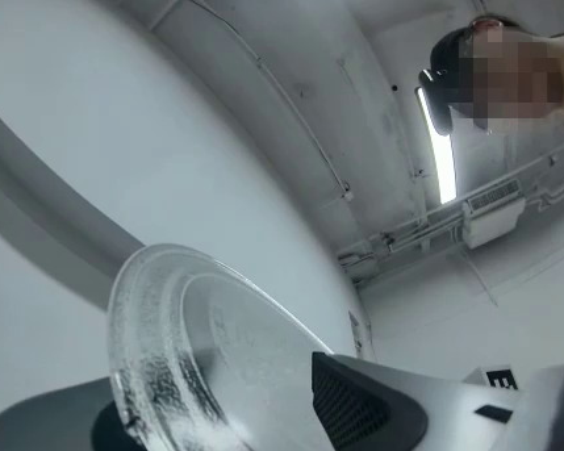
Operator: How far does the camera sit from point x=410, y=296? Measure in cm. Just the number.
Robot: 254.2
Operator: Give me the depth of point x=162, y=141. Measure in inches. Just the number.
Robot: 28.4
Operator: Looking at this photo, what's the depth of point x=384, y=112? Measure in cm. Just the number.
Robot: 186.1
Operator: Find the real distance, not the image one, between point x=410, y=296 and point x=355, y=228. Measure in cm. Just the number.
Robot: 136.6
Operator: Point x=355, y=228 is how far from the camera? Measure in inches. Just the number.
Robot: 97.6
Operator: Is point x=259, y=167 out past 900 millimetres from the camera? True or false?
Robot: True
